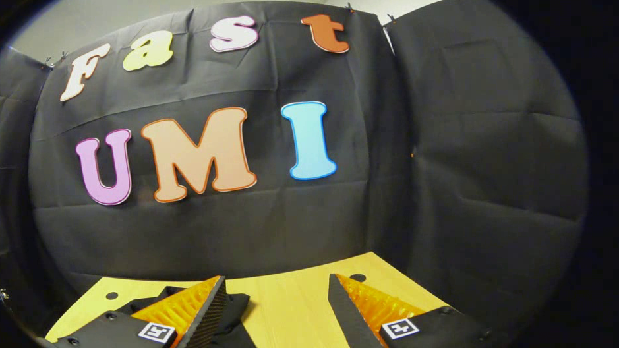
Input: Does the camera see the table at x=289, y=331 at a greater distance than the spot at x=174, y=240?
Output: No.
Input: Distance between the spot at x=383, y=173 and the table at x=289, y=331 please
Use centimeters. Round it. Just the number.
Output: 71
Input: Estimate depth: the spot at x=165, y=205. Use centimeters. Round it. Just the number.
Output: 61
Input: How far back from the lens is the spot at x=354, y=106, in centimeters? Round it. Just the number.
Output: 80
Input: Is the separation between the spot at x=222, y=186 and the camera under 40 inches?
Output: Yes.
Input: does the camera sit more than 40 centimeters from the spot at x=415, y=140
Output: Yes.
